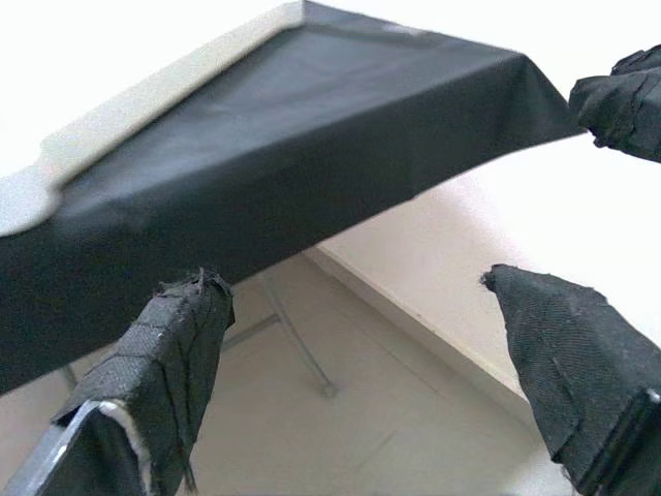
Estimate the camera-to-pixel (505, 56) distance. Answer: I'd say 416 mm.
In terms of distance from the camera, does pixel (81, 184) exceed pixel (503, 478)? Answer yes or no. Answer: no
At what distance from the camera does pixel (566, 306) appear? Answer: It's 76 mm away.
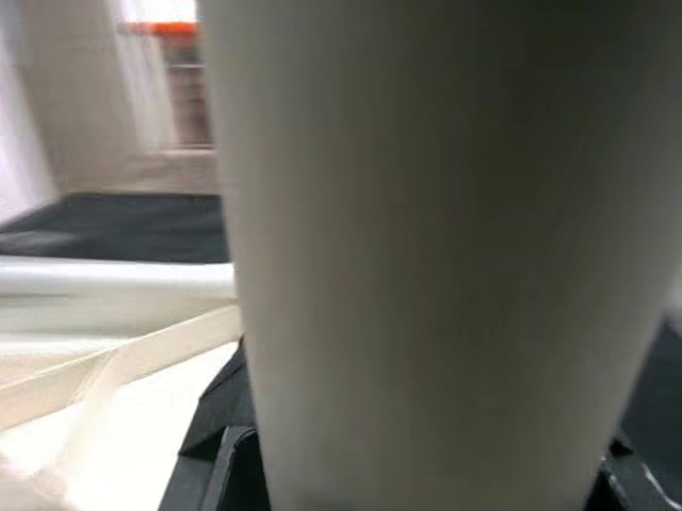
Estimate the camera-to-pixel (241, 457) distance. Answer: I'd say 61 mm.
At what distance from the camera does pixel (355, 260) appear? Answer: It's 45 mm away.
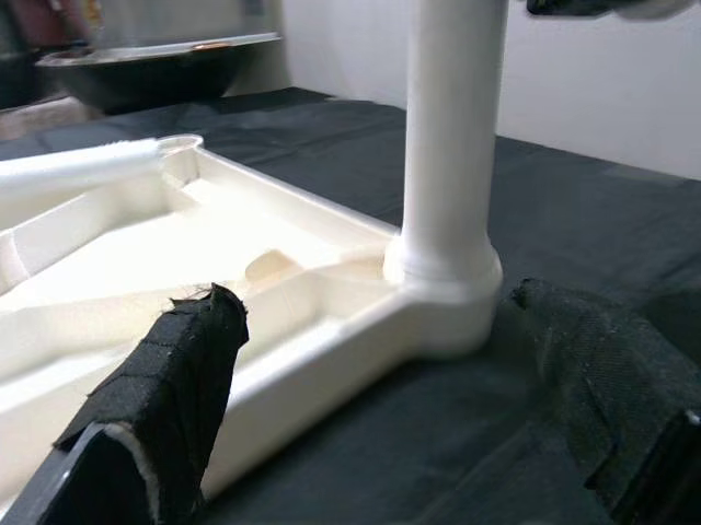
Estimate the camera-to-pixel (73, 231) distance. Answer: I'd say 329 mm.
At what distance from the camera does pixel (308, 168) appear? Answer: It's 455 mm away.
